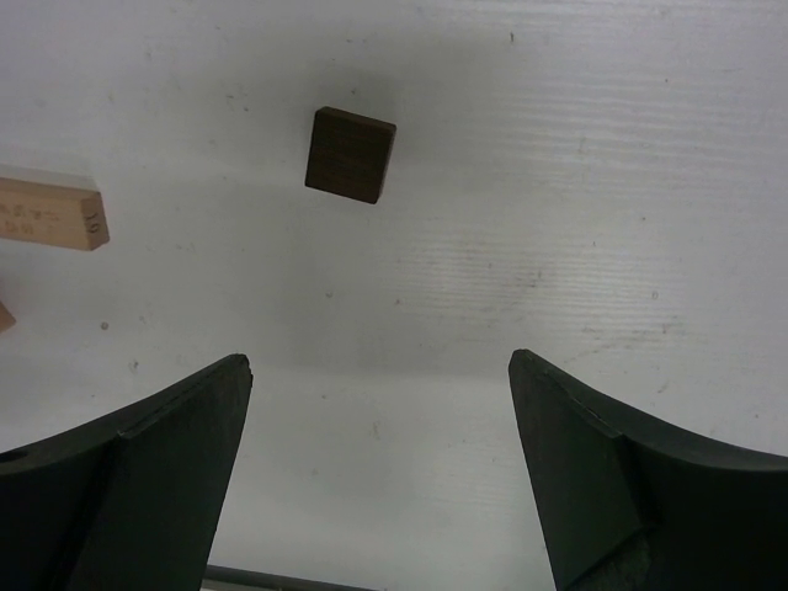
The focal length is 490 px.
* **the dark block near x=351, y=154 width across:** 3.0cm
